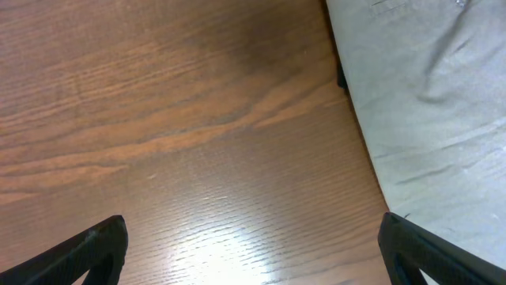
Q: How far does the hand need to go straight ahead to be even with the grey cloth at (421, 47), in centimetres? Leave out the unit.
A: 17.2
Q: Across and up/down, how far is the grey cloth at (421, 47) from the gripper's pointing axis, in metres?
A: 0.151 right; 0.053 up
